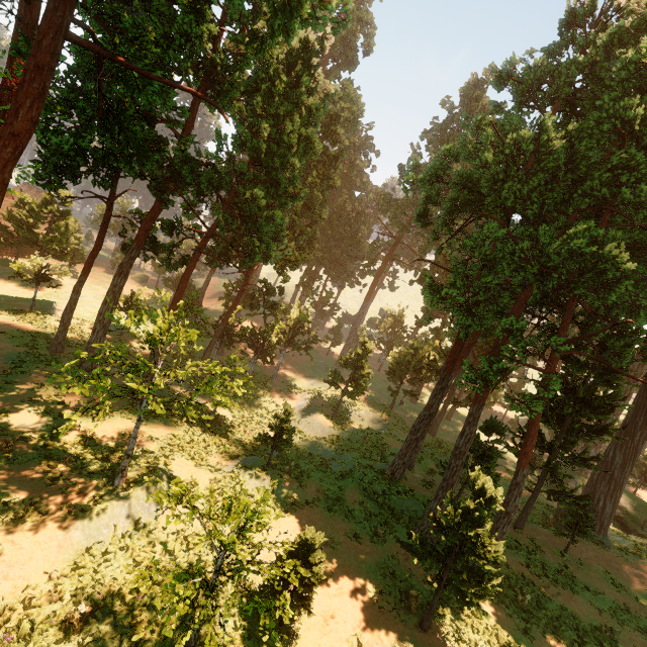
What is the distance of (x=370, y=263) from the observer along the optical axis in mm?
52250

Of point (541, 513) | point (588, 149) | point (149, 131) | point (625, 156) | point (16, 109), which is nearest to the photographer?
point (16, 109)

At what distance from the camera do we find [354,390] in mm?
31422

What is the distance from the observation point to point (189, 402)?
42.9ft

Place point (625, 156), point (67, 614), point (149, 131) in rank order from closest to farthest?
1. point (67, 614)
2. point (625, 156)
3. point (149, 131)

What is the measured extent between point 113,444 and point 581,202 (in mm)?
24842

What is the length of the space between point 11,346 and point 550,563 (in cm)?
3615

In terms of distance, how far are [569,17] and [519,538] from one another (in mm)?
29927

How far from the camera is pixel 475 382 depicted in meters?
13.1

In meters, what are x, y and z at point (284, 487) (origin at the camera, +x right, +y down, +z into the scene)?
(-2.02, 8.52, 16.78)

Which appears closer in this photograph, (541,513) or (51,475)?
(51,475)

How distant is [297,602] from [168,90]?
22.5 meters

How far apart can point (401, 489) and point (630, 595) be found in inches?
516

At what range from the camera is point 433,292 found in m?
16.4

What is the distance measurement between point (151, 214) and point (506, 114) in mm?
23237

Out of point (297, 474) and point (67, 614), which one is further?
point (297, 474)

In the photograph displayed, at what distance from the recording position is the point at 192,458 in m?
17.2

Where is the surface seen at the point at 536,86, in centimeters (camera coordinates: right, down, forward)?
(1207, -1344, 1834)

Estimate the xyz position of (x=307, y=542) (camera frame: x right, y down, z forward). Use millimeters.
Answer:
(-481, 6718, 9930)

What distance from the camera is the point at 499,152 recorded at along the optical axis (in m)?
15.3

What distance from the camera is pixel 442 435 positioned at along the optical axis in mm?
38094

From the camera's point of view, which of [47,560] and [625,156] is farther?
[625,156]

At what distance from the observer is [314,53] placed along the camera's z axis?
58.5ft
